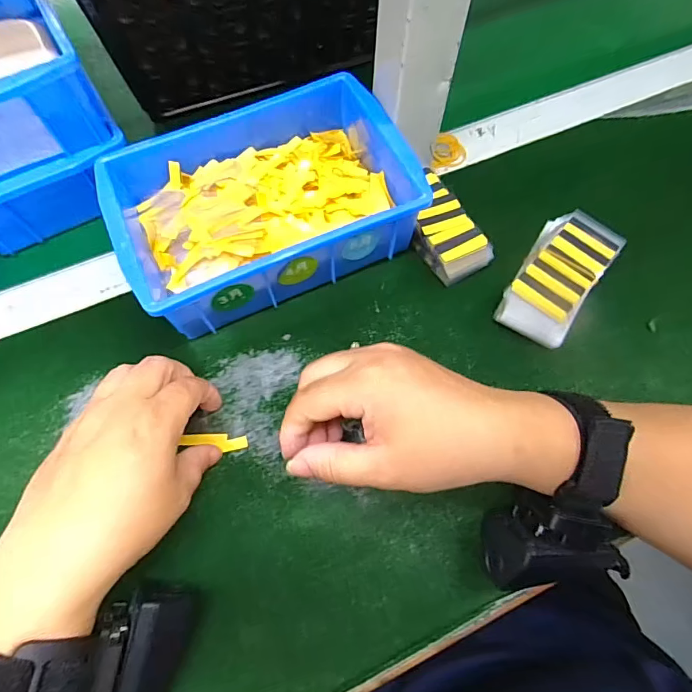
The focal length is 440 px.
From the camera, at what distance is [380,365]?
207 millimetres

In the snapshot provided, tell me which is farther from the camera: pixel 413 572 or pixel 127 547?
pixel 413 572

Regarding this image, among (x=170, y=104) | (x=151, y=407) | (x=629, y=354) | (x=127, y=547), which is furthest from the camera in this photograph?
(x=170, y=104)

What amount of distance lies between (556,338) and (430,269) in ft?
0.333

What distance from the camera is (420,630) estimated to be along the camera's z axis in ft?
0.799

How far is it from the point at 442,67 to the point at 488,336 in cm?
17.9

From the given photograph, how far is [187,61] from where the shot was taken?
34.8cm

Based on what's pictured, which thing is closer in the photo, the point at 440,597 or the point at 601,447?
the point at 601,447

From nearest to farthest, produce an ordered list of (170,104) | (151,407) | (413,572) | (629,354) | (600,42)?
1. (151,407)
2. (413,572)
3. (629,354)
4. (170,104)
5. (600,42)

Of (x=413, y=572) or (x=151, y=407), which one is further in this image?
(x=413, y=572)

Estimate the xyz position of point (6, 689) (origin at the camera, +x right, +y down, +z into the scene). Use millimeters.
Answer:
(-125, 126, 163)

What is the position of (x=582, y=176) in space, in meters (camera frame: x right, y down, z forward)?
(0.197, -0.142, 0.371)

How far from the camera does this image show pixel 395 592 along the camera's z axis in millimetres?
253

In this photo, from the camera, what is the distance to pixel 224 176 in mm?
329

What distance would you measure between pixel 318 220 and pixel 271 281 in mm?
62

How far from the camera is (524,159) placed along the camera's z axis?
0.384 metres

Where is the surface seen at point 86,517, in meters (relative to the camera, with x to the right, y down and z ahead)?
(-0.113, 0.075, 0.193)

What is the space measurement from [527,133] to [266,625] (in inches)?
16.77

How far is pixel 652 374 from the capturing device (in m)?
0.303

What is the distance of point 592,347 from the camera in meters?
0.313

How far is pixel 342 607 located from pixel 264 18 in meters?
0.397

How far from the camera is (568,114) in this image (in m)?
0.404

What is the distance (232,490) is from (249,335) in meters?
0.107
